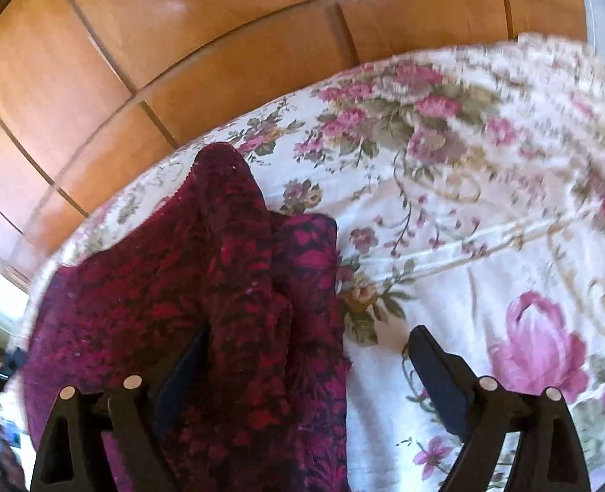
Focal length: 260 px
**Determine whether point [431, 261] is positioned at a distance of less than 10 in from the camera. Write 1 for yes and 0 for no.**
1

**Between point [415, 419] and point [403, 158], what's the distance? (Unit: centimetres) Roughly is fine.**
Best guess: 19 cm.

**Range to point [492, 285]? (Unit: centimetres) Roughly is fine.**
About 12 cm from the camera.

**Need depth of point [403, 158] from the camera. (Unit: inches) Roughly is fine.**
About 8 in from the camera.

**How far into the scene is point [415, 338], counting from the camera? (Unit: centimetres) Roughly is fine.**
10 cm, roughly.

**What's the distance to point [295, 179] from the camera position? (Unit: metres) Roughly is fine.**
It's roughly 0.23 m from the lens.

